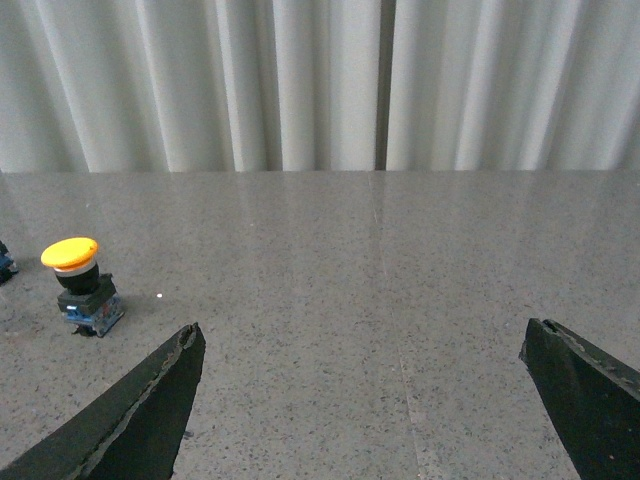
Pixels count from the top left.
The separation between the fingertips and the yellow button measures 0.286 metres.
